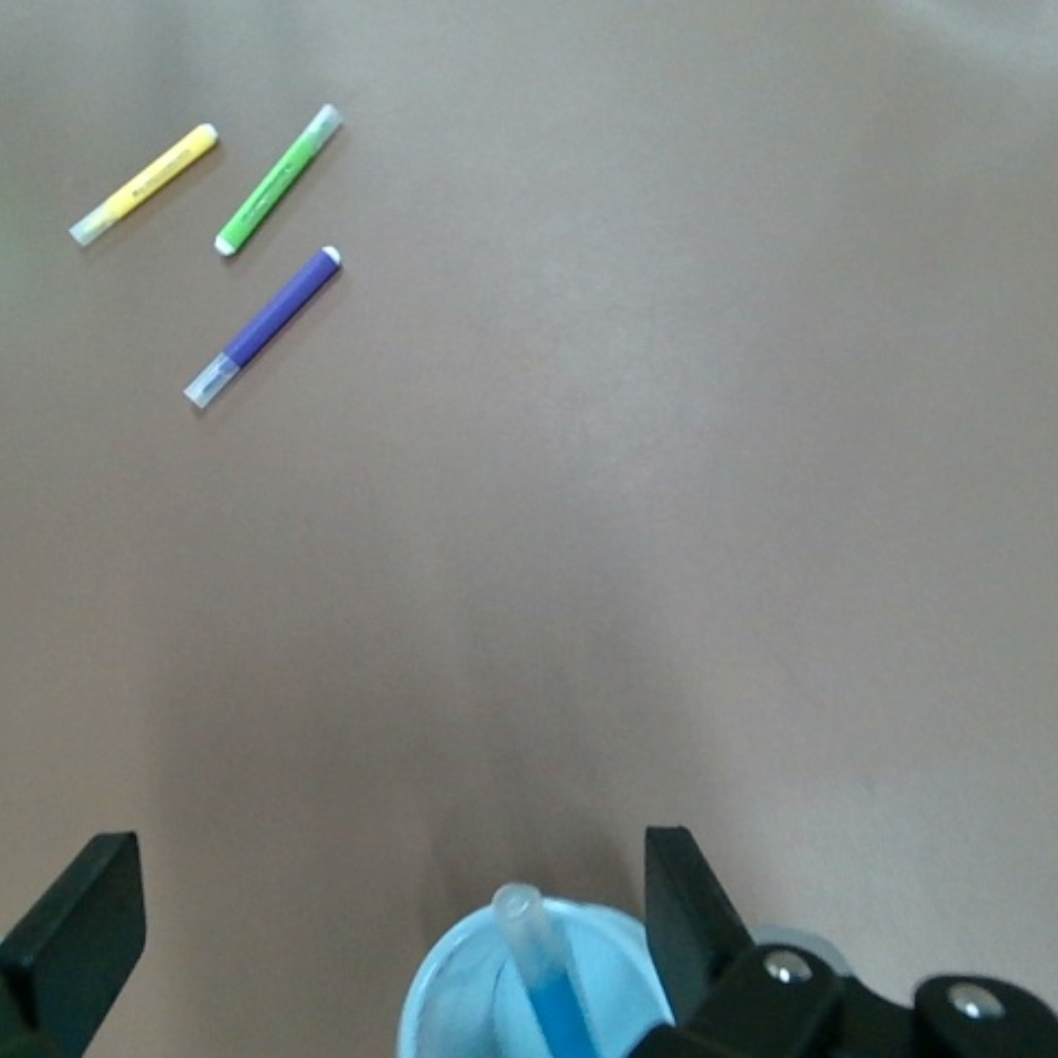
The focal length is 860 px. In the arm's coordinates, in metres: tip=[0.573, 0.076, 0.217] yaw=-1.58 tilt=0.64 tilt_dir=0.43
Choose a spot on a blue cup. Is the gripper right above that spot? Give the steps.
Blue cup: at (611, 951)
Spot straight below the gripper: (583, 895)
Offset right in the picture ≈ 0.021 m
Offset up in the picture ≈ -0.020 m
Picture right, in the arm's axes = (cos(yaw), sin(yaw)) = (cos(-1.58), sin(-1.58)) = (-0.009, -1.000)
Picture up, in the arm's axes = (-sin(yaw), cos(yaw)) = (1.000, -0.009)
Move = offset right × picture right + offset up × picture up = 0.021 × (-0.009, -1.000) + (-0.020) × (1.000, -0.009) = (-0.020, -0.021) m
New position = tip + move = (0.573, 0.076) + (-0.020, -0.021) = (0.553, 0.055) m
Distance to move = √((-0.020)² + (-0.021)²) = 0.029 m
Lined up (within 0.02 m)? 0.029 ≥ 0.02, so no
